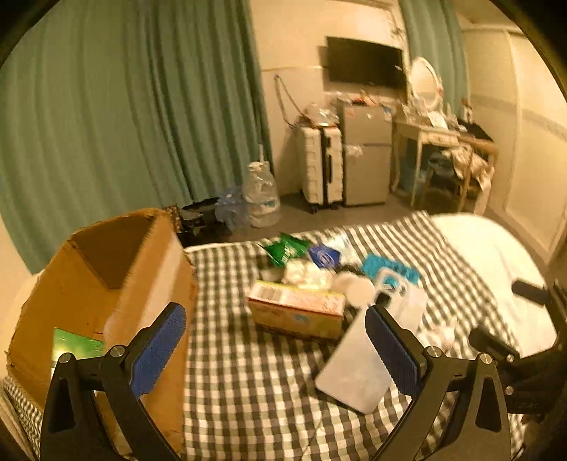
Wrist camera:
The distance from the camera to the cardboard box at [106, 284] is 12.7in.
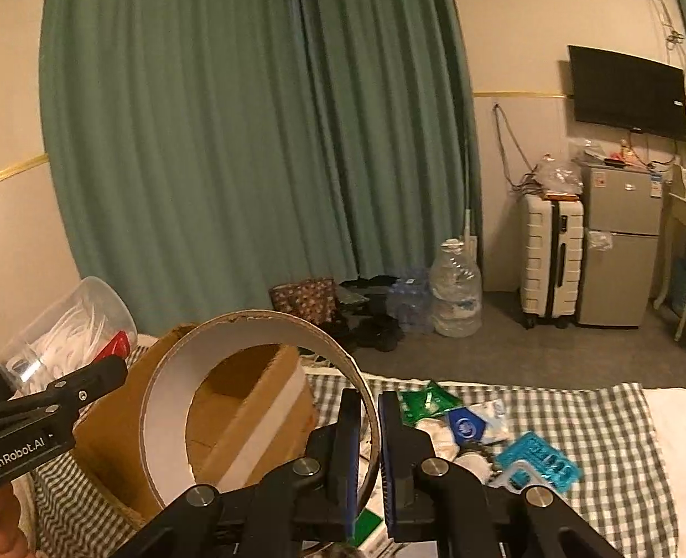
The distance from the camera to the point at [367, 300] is 76.6in.
